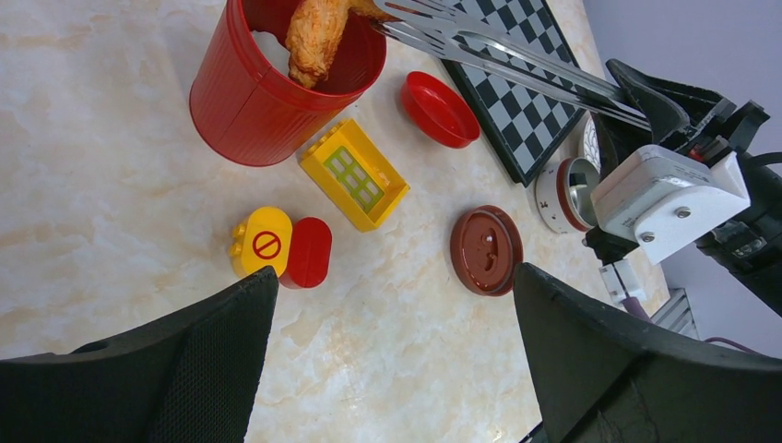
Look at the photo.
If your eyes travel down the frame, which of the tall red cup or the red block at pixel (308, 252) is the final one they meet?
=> the red block
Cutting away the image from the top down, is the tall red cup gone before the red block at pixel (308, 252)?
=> yes
